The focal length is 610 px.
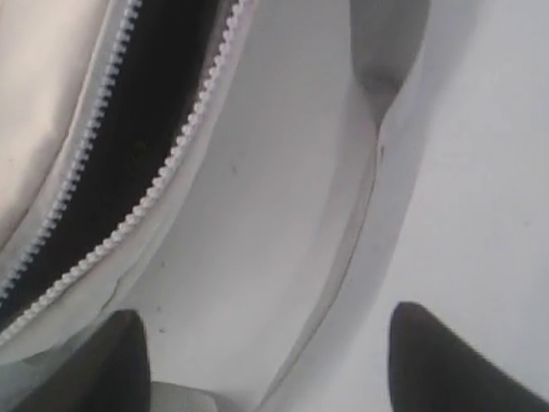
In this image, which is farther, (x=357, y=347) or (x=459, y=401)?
(x=357, y=347)

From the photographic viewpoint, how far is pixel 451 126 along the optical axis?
221 millimetres

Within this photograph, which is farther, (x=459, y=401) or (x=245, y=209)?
(x=245, y=209)

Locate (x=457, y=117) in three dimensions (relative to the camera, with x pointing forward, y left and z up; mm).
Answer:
(220, -64, 31)

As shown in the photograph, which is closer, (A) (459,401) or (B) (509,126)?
(A) (459,401)

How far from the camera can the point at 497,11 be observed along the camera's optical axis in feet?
0.704

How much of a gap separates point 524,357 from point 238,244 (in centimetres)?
11.1

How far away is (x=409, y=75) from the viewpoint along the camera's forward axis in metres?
0.224

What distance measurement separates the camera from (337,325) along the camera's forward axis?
0.774 feet

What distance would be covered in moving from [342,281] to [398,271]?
0.021 m

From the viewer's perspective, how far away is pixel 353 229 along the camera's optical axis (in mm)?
233

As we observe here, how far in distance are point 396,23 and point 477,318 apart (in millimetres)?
109

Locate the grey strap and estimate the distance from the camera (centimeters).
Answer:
[391,20], 22.6 centimeters

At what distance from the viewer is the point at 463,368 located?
0.091 m

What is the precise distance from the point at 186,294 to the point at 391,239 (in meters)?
0.088

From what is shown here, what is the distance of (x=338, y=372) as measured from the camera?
9.29 inches

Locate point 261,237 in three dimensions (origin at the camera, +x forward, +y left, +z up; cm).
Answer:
(24.5, 0.5, -1.3)

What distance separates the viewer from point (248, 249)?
247mm
